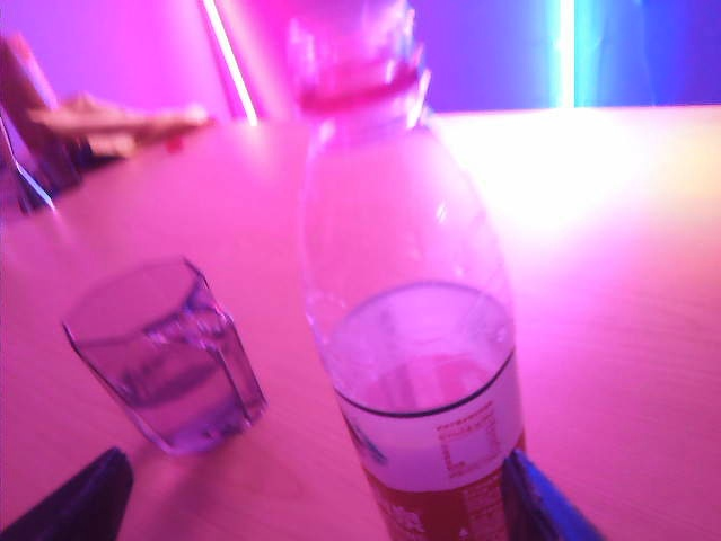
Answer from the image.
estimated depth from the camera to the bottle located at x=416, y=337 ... 148 mm.
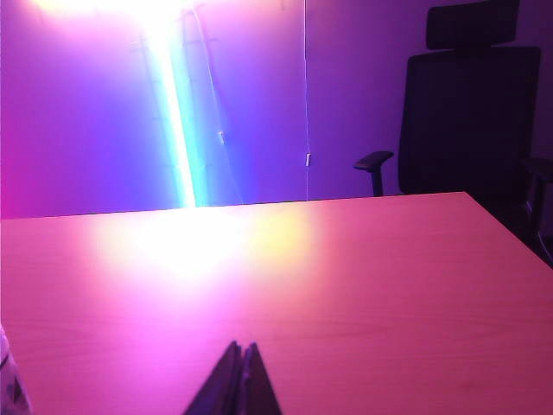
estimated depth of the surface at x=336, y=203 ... 723 mm.
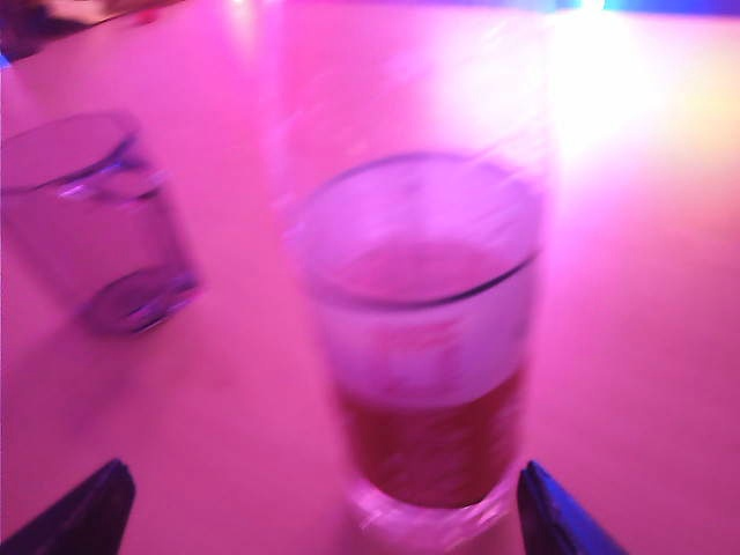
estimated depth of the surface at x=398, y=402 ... 138 mm.
